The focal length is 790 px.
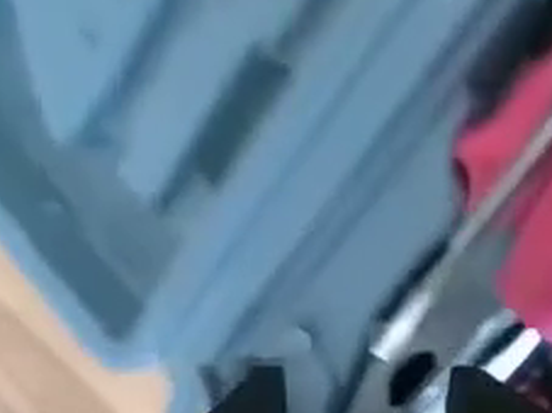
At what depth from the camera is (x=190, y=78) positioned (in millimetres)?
183

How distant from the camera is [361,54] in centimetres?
15.1

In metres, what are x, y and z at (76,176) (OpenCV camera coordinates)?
(-0.052, -0.008, 0.213)

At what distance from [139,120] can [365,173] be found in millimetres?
65

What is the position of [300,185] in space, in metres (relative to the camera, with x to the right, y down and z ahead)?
(0.005, -0.004, 0.160)

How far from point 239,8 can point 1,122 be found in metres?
0.092

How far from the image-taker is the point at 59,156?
8.51 inches

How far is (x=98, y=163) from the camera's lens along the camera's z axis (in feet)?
0.678

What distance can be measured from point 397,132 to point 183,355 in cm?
7.1

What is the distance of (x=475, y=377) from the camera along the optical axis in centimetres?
9.9

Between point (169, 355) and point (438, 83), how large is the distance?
0.086 m

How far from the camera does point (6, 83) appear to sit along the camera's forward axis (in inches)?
9.00

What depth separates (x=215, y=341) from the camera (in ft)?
0.570

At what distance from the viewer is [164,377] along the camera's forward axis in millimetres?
207

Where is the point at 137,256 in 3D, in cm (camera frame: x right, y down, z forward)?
(-3.4, 1.3, 20.0)

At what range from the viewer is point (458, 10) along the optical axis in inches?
5.54
